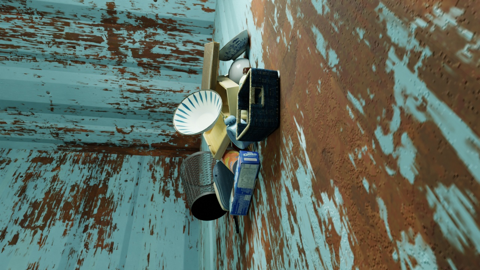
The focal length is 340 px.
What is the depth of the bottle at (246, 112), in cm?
104.9
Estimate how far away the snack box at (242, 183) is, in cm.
102.8
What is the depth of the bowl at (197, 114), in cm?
111.8
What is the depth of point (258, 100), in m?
0.85
